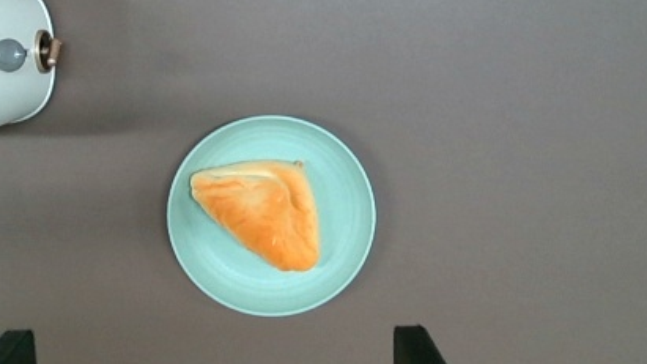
[request] Need the farther of the pale green plate at (347, 208) and the toaster button at (5, 57) from the camera.
A) the pale green plate B) the toaster button
[reply] A)
[request] how far the toaster button at (5, 57) from the triangular orange pastry at (259, 212)
A) 25.5 centimetres B) 106.4 centimetres C) 41.0 centimetres D) 66.0 centimetres
[reply] A)
[request] Tell me how far into the scene the triangular orange pastry at (259, 212) sits, measured from the camera.
A) 25.8 centimetres B) 55.6 centimetres
[reply] B)
[request] Would a 10 centimetres slot accommodate the pale green plate at (347, 208) widthwise?
A) No B) Yes
[reply] A)
[request] Does the triangular orange pastry at (259, 212) fit in 20 centimetres of space side to side?
A) Yes B) No
[reply] A)
